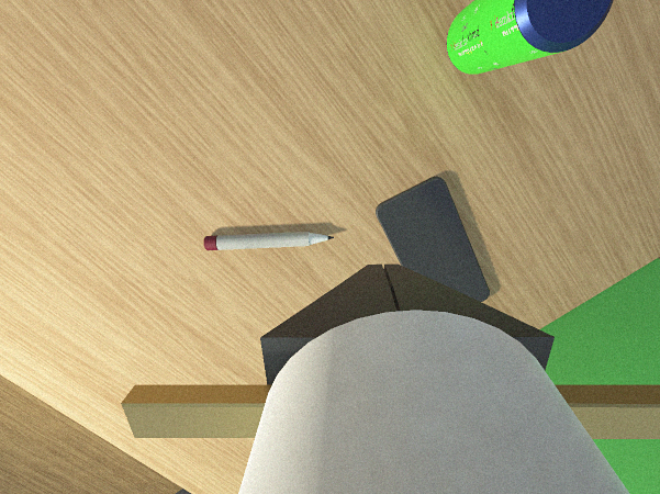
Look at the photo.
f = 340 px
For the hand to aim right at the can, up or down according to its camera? up
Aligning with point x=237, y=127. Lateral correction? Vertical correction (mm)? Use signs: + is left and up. [121, 37]
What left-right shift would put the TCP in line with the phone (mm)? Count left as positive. -71
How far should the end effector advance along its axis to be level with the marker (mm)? 204
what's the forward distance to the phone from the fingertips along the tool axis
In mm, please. 218
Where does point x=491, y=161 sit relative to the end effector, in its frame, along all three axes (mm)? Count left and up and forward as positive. [-124, 4, 230]
